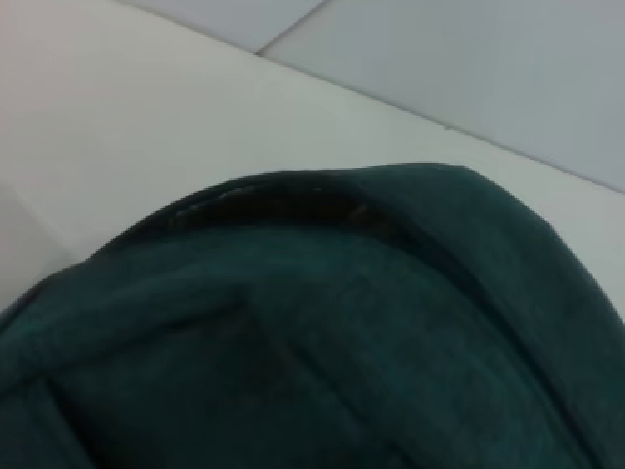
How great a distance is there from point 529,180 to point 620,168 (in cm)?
8.7

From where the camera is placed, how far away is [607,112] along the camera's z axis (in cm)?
60.4

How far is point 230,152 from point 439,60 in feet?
0.43

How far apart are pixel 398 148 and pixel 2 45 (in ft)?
0.77

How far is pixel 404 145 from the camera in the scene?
1.821 feet

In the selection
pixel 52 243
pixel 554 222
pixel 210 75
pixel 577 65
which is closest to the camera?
pixel 52 243

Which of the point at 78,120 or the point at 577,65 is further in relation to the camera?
the point at 577,65

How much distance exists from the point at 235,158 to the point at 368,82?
0.362 feet

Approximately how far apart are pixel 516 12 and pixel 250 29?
5.00 inches

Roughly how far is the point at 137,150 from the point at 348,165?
0.447 ft

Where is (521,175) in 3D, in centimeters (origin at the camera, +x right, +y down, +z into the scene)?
(13.1, -3.7, 63.5)

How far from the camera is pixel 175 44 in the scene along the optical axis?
44.8 centimetres

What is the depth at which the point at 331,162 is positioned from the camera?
502 mm

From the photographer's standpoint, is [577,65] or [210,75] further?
[577,65]

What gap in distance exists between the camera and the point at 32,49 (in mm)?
386

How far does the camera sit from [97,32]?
0.42 metres

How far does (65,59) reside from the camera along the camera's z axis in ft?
1.30

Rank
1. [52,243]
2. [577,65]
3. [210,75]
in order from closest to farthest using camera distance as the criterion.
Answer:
[52,243] < [210,75] < [577,65]

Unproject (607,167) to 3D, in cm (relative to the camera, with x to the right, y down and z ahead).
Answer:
(19.8, -4.5, 68.3)

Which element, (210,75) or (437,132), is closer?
(210,75)

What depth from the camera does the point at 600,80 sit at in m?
0.56

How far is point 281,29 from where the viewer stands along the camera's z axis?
467mm

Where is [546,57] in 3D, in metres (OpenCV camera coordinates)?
(0.121, -0.092, 0.530)
